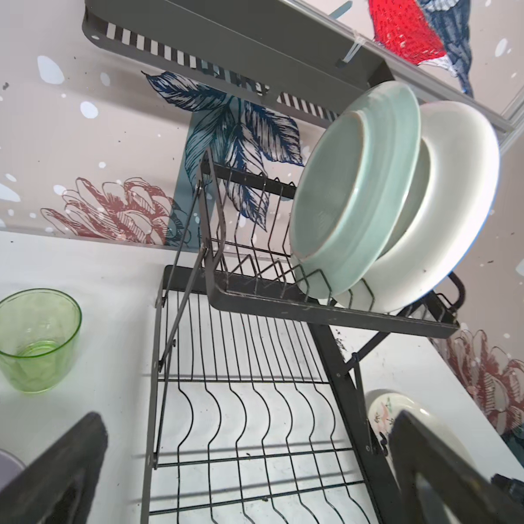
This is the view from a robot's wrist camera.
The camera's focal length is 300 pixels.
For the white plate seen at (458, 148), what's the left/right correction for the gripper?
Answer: 16.1cm to the right
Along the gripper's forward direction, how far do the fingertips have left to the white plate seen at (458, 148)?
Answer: about 16.6cm
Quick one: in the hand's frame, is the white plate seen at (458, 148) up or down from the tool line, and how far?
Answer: 5.6cm up
